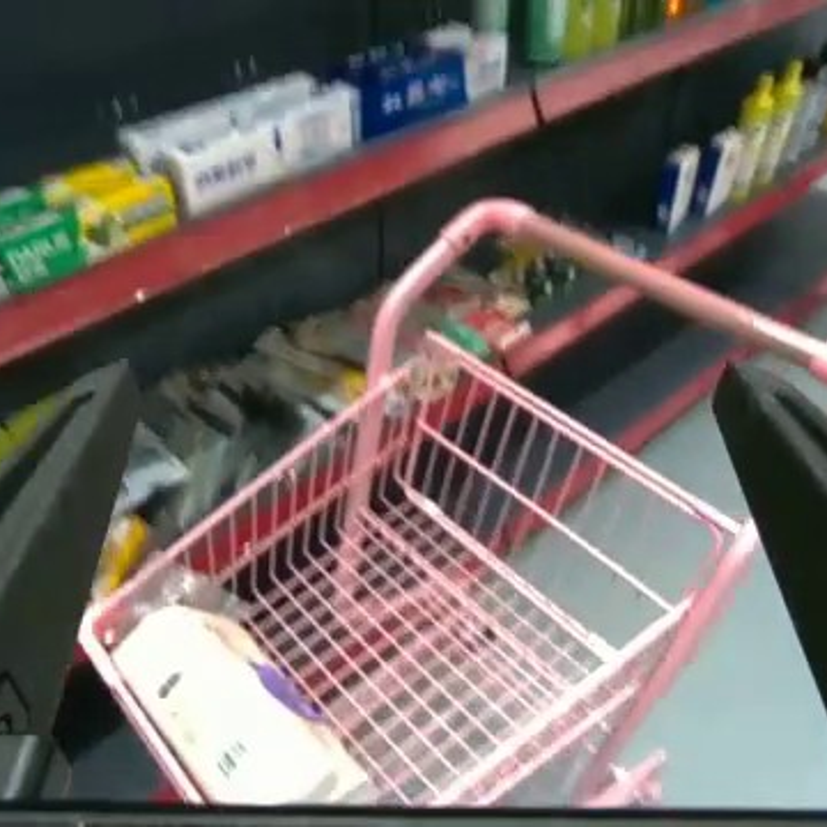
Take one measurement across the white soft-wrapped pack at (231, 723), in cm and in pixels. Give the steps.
True size ≈ 7.7 cm
Edges: (184, 765), (269, 691)
Size in the image = √((269 − 184)² + (765 − 691)²) = 113 px
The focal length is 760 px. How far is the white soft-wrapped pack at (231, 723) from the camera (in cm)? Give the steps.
Depth = focal length × true size ÷ size in the image = 760 × 7.7 ÷ 113 = 51.8 cm
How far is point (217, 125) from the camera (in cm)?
77.8
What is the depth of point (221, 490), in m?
0.97
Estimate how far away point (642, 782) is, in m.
0.96
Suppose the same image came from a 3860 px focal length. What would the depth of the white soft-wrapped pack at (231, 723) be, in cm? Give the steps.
Depth = focal length × true size ÷ size in the image = 3860 × 7.7 ÷ 113 = 263.0 cm
